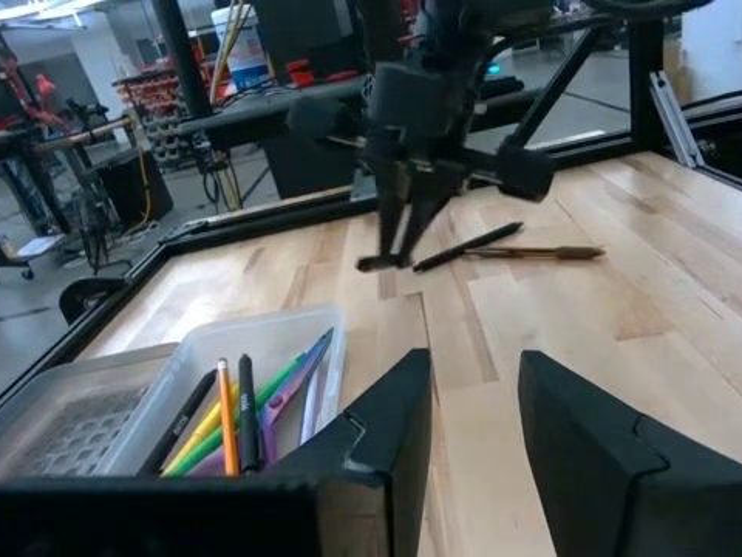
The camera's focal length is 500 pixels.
Operator: State whether the purple-handled scissors at (272, 410) appears left or right of the gripper.
a) left
b) right
Robot: a
Operator: Gripper-to-black pen at (163, 449) alignment offset, please.
a) 0.189 meters right and 0.162 meters up
b) 0.189 meters left and 0.162 meters down
c) 0.189 meters right and 0.162 meters down
d) 0.189 meters left and 0.162 meters up
Robot: b
Operator: Would a 0.44 meters advance of the TCP along its approach vector fall short of the black pen at (163, 449)?
a) No
b) Yes
Robot: a
